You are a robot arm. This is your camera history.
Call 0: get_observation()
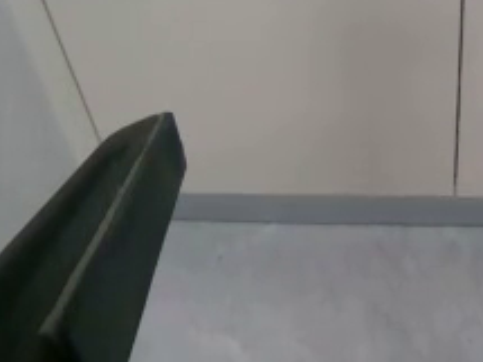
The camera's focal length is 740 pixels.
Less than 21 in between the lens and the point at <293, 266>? No.
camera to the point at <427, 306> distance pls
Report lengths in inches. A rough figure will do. About 34 in.
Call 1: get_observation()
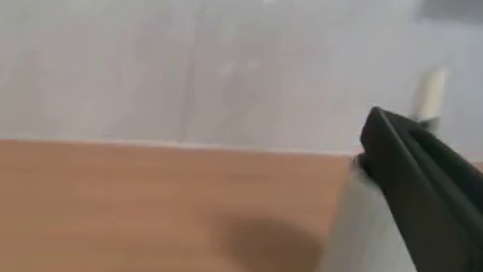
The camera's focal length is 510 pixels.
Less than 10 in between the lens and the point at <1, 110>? No.
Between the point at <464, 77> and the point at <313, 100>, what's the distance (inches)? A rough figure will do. About 13 in.
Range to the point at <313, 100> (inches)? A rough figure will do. About 41 in.
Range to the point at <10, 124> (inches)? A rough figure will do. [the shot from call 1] About 34 in.
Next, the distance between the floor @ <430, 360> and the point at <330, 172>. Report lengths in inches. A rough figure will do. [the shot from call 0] About 10 in.
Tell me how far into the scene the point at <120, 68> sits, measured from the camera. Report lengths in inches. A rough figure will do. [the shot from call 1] About 35 in.
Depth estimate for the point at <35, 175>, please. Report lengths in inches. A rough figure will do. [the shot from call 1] About 29 in.
